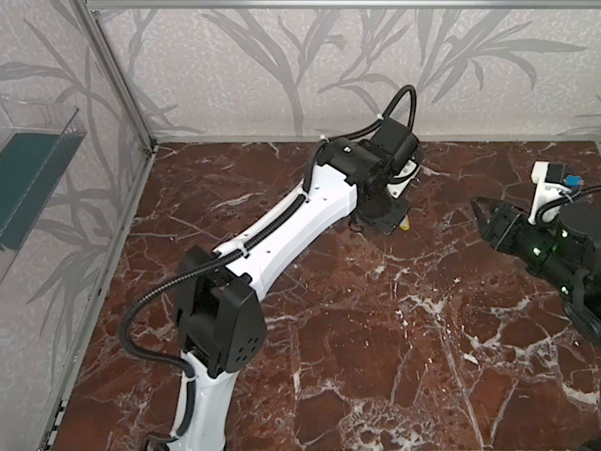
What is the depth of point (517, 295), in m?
0.98
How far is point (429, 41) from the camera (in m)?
1.07
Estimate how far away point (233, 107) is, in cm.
120.4
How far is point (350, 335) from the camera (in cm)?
92.0
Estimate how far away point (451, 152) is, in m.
1.22
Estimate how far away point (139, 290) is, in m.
0.97
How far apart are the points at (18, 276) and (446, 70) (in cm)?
93.7
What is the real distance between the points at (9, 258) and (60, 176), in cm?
14.9
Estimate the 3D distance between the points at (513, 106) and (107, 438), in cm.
108.7
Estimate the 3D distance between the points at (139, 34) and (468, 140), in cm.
80.8
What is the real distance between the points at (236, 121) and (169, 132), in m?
0.18
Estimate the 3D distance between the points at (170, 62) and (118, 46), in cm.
10.9
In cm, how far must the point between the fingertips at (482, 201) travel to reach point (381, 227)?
16.4
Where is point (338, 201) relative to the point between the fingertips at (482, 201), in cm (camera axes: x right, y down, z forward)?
-22.0, -0.7, -18.3
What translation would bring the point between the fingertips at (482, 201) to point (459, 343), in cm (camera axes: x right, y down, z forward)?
-0.7, 27.0, 14.0
